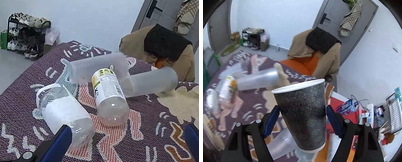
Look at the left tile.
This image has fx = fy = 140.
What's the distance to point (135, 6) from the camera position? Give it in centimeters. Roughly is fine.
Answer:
about 147 cm
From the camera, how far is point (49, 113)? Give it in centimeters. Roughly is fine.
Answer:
about 21 cm
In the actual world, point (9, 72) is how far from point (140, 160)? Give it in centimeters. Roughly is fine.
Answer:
about 170 cm
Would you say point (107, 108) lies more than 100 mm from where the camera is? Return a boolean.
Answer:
true
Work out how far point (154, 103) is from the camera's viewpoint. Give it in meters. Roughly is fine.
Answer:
about 0.39 m
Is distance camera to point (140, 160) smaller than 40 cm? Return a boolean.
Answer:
true
